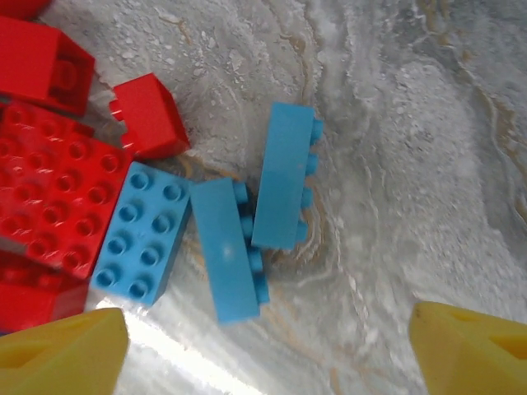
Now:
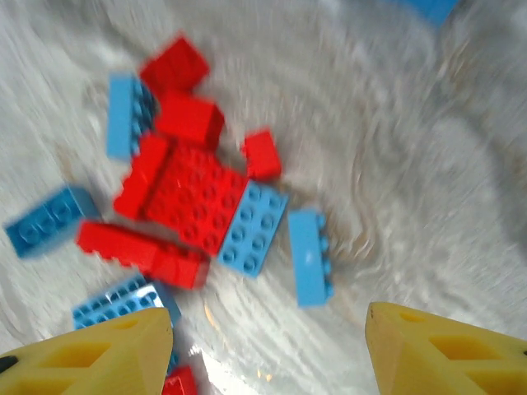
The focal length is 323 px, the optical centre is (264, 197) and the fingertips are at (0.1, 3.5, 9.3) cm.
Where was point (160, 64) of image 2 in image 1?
out of view
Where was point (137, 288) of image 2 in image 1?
out of view
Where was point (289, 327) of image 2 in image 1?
[210, 361]
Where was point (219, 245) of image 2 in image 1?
[92, 262]
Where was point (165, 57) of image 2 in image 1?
out of view
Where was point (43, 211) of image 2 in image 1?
out of view
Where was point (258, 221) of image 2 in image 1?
[150, 222]
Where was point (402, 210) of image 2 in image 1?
[357, 192]
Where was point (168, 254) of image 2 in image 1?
[4, 285]
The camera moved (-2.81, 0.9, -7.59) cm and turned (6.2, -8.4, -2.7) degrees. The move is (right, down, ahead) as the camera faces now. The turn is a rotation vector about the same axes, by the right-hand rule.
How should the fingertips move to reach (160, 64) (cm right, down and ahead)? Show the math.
In image 1: out of view, so can't triangulate
Depth ≈ 25.0 cm
Right of the camera = (x - centre x) × depth / focal length = (160 - 264) × 25.0 / 323 = -8.0 cm
Down from the camera = (y - centre y) × depth / focal length = (64 - 197) × 25.0 / 323 = -10.3 cm
Offset = (right, down, depth) - fingertips = (-8.0, -10.3, 25.0) - (0.1, 3.5, 9.3) = (-8.1, -13.8, 15.7) cm
Would the fingertips close on that exact spot? no
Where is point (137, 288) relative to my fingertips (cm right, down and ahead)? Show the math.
In image 1: out of view, so can't triangulate
Depth ≈ 23.8 cm
Right of the camera = (x - centre x) × depth / focal length = (137 - 264) × 23.8 / 323 = -9.4 cm
Down from the camera = (y - centre y) × depth / focal length = (288 - 197) × 23.8 / 323 = 6.7 cm
Offset = (right, down, depth) - fingertips = (-9.4, 6.7, 23.8) - (0.1, 3.5, 9.3) = (-9.5, 3.2, 14.5) cm
Would the fingertips close on that exact spot? no
